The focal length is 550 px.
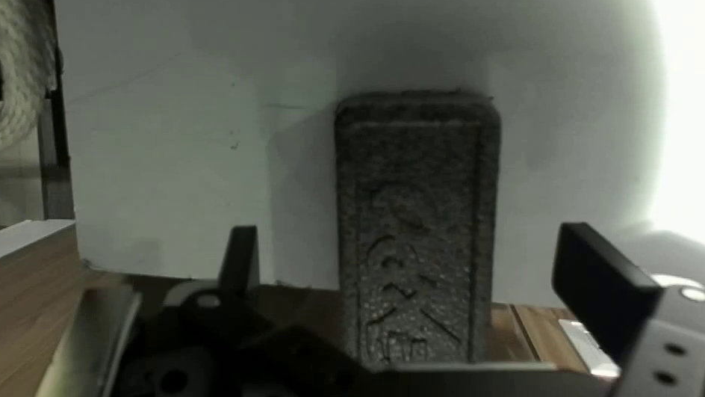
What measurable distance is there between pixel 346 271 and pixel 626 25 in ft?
0.39

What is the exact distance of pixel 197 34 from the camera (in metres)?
0.20

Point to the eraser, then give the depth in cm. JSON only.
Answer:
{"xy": [417, 165], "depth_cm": 16.8}

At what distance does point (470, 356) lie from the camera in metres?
0.18

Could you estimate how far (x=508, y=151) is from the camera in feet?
0.64

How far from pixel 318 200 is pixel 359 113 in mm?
49

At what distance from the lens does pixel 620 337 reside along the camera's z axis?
135mm

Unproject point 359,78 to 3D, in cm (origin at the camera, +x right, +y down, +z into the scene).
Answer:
(0.2, -4.2, 19.4)

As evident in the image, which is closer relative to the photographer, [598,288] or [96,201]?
[598,288]

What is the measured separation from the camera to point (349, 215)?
173 mm

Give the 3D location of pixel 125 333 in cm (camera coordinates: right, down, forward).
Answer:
(-4.2, 2.5, 9.9)

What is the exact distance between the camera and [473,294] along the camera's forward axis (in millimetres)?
174

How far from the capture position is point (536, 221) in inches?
7.85

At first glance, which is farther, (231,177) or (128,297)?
(231,177)

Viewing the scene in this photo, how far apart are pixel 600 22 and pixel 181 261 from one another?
0.17 m

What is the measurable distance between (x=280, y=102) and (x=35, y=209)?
1277 millimetres

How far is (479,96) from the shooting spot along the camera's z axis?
185 mm
